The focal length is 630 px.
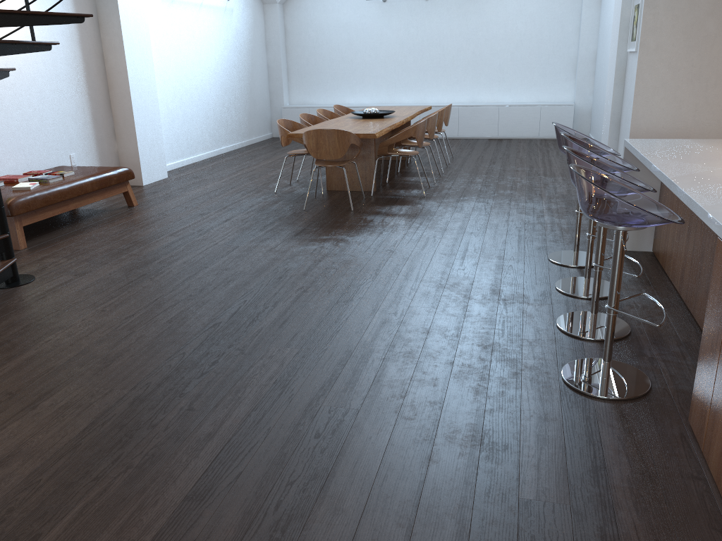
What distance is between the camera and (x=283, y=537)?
6.72ft

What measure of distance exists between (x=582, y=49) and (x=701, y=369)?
9891 millimetres

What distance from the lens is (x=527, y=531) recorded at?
6.71 ft

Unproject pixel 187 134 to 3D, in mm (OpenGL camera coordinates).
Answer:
(-2684, 2107, -9657)

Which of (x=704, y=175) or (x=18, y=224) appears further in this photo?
(x=18, y=224)

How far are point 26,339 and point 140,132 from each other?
4969mm

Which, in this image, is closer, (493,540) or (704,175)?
(493,540)

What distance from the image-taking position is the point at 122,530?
2101mm

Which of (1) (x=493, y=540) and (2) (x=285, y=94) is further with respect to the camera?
(2) (x=285, y=94)

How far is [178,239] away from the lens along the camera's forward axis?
5.58 meters

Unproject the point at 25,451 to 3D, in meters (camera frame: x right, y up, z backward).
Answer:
(-1.37, -0.74, -2.54)

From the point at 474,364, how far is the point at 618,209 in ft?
3.52

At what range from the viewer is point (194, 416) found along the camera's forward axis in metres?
2.76

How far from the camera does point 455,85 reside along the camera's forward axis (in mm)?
12009

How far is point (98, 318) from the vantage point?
3865mm

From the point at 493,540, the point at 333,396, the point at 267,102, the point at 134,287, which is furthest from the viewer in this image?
the point at 267,102

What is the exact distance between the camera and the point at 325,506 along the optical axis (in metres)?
2.19

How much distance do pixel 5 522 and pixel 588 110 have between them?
11.2 metres

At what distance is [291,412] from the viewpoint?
9.11ft

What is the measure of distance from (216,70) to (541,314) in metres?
8.39

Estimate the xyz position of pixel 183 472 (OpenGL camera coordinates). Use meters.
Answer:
(-0.68, -0.77, -2.39)

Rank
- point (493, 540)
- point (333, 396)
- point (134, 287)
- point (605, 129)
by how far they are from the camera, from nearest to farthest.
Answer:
point (493, 540), point (333, 396), point (134, 287), point (605, 129)

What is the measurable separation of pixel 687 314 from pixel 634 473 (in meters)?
1.73
